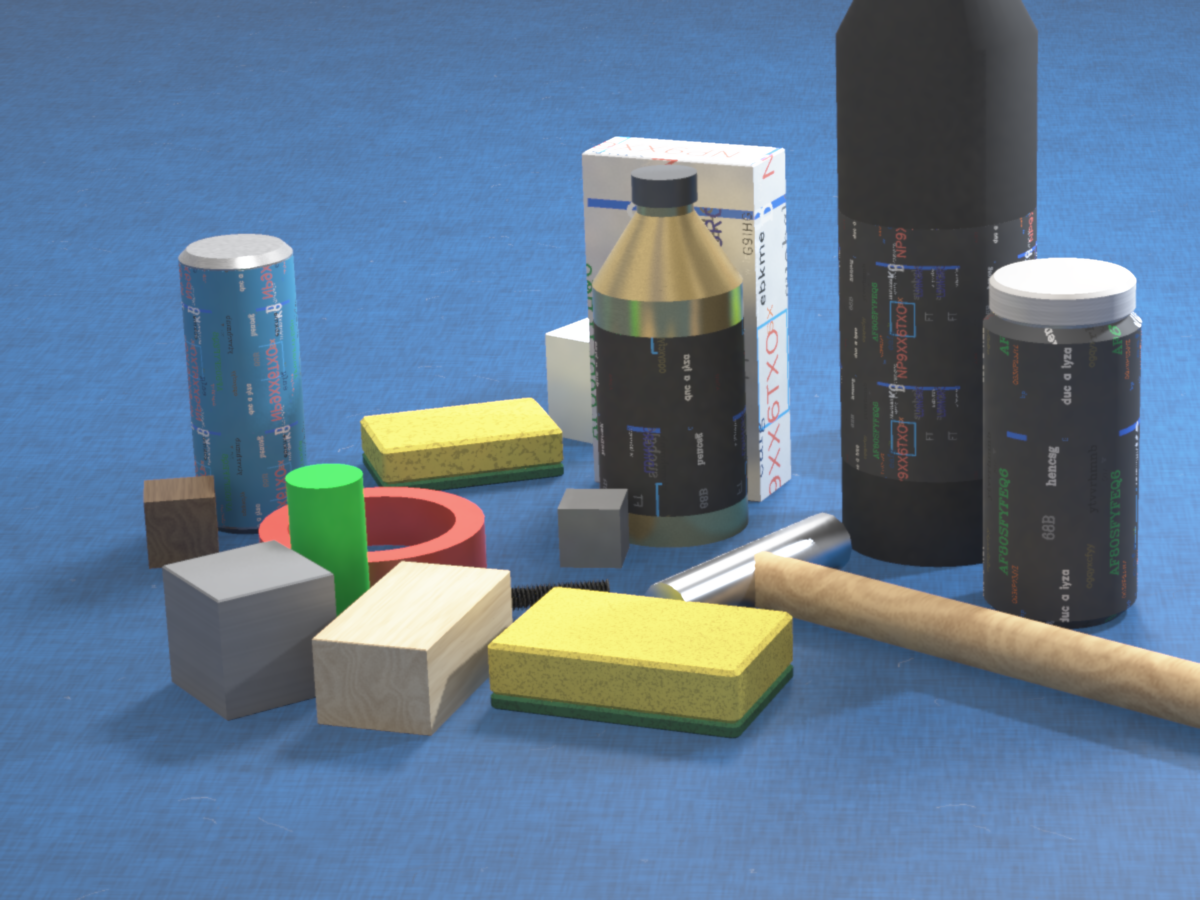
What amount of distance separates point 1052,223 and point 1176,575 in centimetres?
63.6

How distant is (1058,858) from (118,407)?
725mm

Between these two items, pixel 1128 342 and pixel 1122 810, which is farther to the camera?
pixel 1128 342

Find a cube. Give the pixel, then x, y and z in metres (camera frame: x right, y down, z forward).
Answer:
[593, 528], at (-0.003, 0.035, 1.434)

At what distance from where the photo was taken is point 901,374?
140.1 cm

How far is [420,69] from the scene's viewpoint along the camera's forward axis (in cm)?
255.8

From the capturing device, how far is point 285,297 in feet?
4.84

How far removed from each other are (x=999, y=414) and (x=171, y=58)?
56.96 inches

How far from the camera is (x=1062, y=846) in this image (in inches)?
45.12

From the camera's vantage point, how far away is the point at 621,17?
274.5 centimetres

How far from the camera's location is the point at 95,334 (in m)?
1.84

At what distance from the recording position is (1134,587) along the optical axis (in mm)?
1355

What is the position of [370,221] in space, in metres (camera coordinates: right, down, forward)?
(-0.149, -0.149, 2.079)

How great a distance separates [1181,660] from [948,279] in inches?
8.78

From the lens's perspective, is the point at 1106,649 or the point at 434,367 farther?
the point at 434,367

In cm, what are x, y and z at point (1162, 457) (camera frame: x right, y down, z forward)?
(27.5, 0.4, 156.0)

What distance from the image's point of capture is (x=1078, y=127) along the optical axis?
226.8 cm
